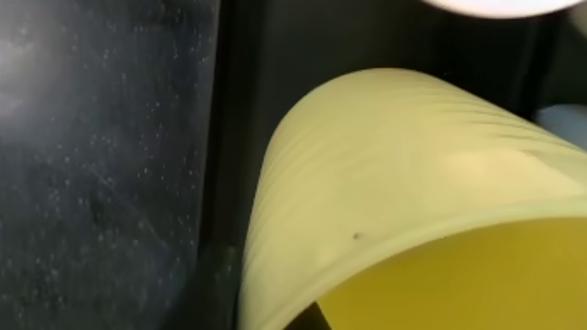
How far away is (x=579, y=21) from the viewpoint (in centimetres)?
19.1

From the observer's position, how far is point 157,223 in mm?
209

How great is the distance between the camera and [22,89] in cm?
17.8

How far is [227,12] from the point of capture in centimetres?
18.3

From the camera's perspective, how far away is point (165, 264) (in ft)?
0.713

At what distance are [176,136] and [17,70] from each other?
0.060 meters

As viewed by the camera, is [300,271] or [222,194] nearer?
[300,271]

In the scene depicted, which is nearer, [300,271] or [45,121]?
[300,271]

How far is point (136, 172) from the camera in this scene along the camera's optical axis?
0.199 m

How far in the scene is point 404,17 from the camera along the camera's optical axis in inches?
7.65

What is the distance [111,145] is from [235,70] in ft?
0.172

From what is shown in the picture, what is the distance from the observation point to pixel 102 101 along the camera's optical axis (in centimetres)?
18.6

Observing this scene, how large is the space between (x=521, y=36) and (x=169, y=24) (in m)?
0.125

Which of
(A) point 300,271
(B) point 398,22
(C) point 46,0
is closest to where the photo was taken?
(A) point 300,271

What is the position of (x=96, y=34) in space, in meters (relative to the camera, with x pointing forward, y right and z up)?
(0.176, -0.067, 0.044)

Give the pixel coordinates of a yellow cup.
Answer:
[482, 247]

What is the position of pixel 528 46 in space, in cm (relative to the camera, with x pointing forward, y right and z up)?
(20.8, 8.3, 4.3)

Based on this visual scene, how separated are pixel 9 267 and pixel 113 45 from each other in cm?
9.8
